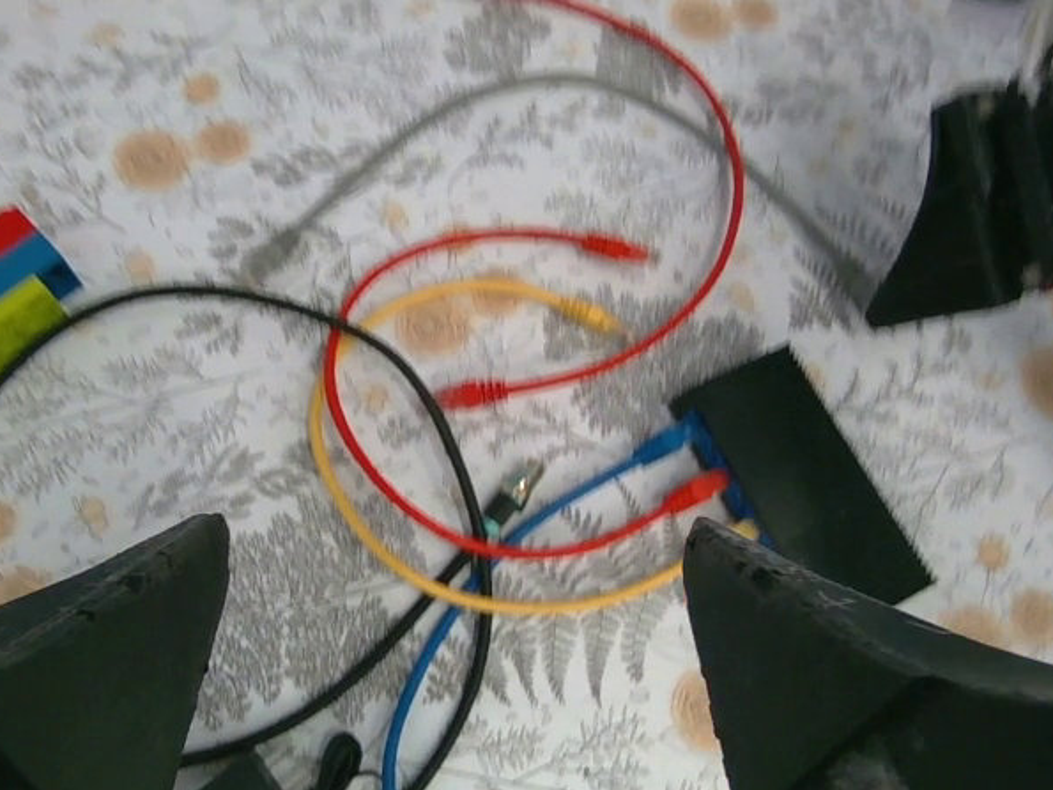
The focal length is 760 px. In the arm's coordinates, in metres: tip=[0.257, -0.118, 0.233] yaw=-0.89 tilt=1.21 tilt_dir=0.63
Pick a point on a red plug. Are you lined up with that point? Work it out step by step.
Red plug: pixel (708, 482)
Spot straight below the gripper: (397, 626)
Offset right in the image ≈ 0.152 m
Offset up in the image ≈ 0.070 m
Image right, in the arm's axes = (cos(yaw), sin(yaw)) = (cos(-0.89), sin(-0.89)) = (0.629, -0.777)
Image up, in the arm's axes = (-sin(yaw), cos(yaw)) = (0.777, 0.629)
Move = offset right * image right + offset up * image up = 0.152 * (0.629, -0.777) + 0.070 * (0.777, 0.629) = (0.150, -0.074) m
Target = tip + move = (0.257, -0.118) + (0.150, -0.074) = (0.407, -0.192) m
Distance to move = sqrt(0.150^2 + (-0.074)^2) = 0.167 m
Lined up (within 0.02 m)? 0.167 >= 0.02, so no
